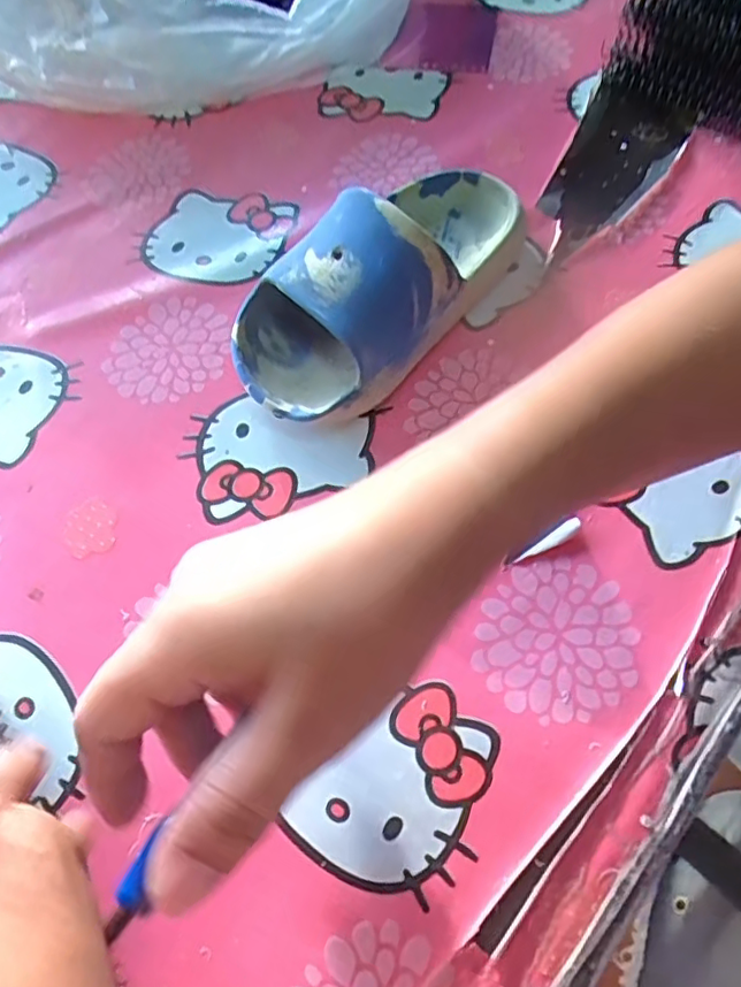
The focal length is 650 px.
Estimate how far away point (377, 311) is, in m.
0.284
